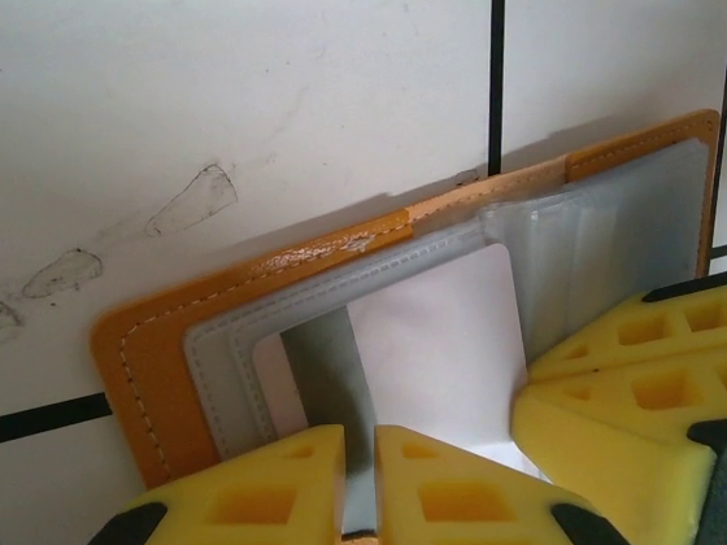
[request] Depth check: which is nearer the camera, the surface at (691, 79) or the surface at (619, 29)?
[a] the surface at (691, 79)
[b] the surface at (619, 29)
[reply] [b]
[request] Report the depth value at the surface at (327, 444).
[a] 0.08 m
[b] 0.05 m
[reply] [a]
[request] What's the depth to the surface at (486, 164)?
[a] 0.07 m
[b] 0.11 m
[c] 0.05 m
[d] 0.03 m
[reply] [b]
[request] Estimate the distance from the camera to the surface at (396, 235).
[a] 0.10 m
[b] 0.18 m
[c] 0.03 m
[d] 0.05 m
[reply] [a]
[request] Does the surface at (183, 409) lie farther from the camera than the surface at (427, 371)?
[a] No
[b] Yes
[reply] [a]
